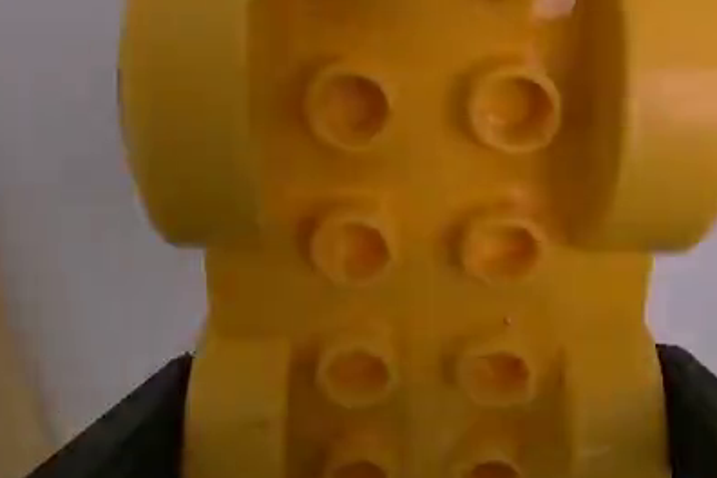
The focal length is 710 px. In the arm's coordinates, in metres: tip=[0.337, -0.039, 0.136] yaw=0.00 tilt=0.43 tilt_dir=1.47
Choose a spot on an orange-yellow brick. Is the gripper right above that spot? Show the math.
Orange-yellow brick: pixel (431, 89)
Going straight down, the gripper lands at: (428, 390)
Error right in the image ≈ -0.001 m
Error up in the image ≈ 0.039 m
Image right, in the arm's axes = (cos(yaw), sin(yaw)) = (cos(0.00), sin(0.00)) = (1.000, 0.000)
Image up, in the arm's axes = (-sin(yaw), cos(yaw)) = (0.000, 1.000)
Move = error right · image right + error up · image up = -0.001 · (1.000, 0.000) + 0.039 · (0.000, 1.000) = (-0.001, 0.039) m
Goal = tip + move = (0.337, -0.039) + (-0.001, 0.039) = (0.336, 0.000) m
Distance to move = √((-0.001)² + 0.039²) = 0.039 m
Lined up (within 0.02 m)? 0.039 ≥ 0.02, so no
